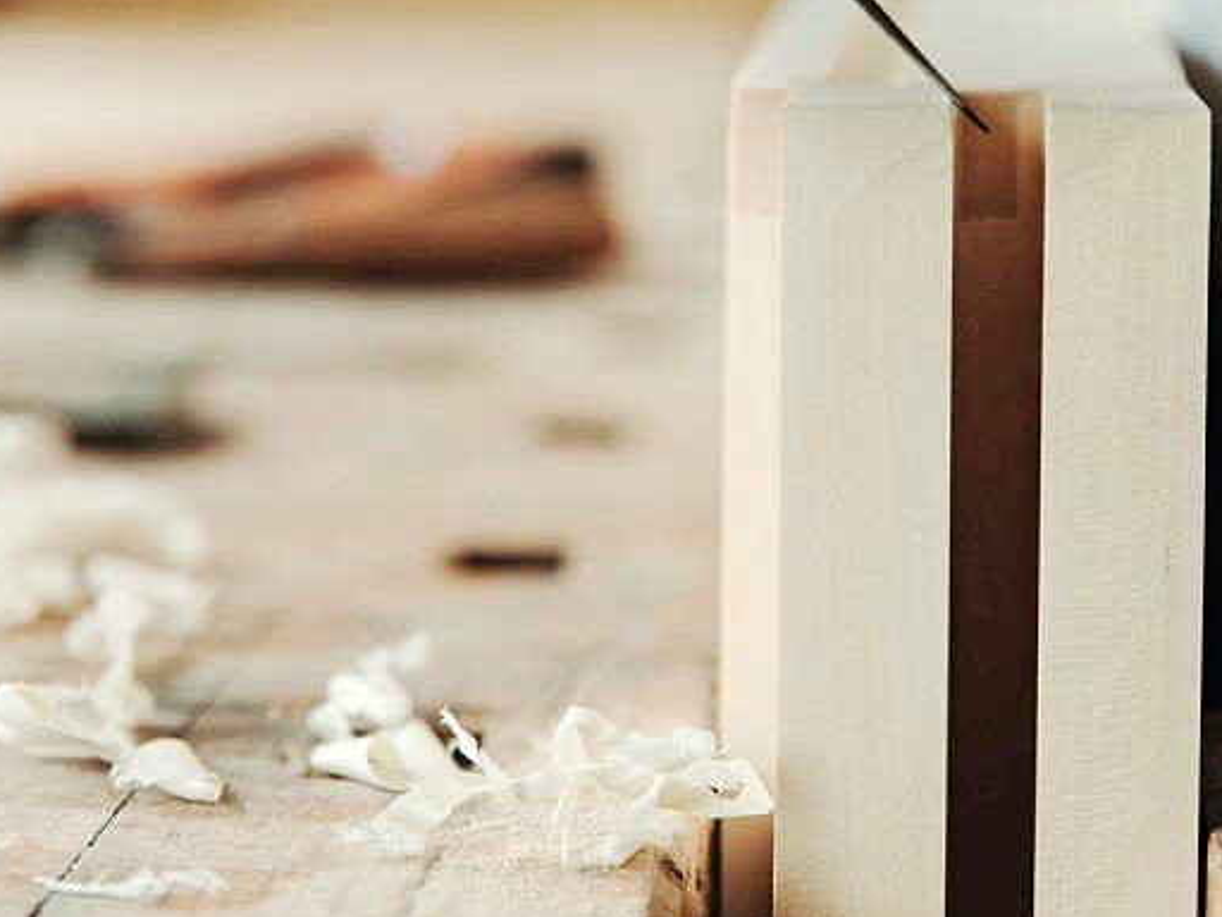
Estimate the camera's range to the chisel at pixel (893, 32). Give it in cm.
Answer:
61 cm
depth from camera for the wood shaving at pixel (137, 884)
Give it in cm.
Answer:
57 cm
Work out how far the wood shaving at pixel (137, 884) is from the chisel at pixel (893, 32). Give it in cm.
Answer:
19 cm
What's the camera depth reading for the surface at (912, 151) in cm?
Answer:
58 cm
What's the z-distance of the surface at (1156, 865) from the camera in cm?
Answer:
59 cm
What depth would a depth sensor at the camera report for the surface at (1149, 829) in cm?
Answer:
59 cm
